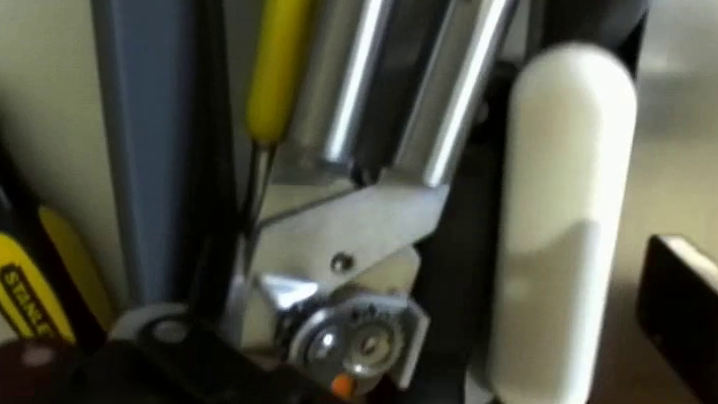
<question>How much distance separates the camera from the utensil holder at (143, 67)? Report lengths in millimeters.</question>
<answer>Estimated at 168mm.</answer>
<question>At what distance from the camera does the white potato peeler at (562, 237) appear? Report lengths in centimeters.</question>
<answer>Its depth is about 18.5cm.</answer>
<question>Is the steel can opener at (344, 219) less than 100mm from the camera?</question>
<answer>No</answer>
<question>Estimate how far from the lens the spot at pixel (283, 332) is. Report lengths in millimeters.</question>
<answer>It's roughly 189mm from the lens.</answer>
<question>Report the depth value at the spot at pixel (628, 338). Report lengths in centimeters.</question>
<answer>22.2cm.</answer>
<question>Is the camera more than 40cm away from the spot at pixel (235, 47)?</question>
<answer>No</answer>
